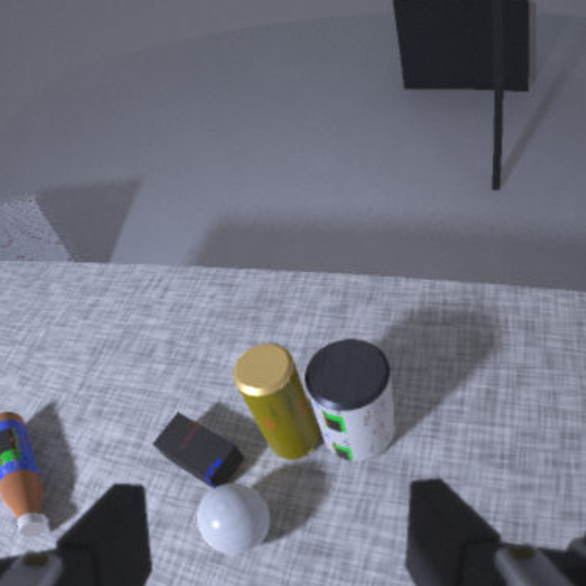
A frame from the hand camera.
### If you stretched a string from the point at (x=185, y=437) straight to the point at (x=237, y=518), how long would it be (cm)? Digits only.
12.6

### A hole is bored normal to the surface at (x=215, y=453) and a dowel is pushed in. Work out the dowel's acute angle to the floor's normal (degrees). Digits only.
1

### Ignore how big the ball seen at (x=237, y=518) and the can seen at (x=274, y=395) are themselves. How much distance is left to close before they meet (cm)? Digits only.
4.9

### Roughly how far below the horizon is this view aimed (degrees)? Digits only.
45

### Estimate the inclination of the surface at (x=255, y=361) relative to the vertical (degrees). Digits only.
90

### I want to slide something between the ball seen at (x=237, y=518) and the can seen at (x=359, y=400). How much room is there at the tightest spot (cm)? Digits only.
8.3

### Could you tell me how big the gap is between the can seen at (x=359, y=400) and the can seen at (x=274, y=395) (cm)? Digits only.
0.4

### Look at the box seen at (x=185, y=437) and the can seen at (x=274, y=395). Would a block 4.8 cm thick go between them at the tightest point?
Nope

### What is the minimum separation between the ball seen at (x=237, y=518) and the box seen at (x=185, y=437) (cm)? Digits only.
1.5

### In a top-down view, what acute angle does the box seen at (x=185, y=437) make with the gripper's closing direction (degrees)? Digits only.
35

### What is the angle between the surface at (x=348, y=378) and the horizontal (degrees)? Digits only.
0

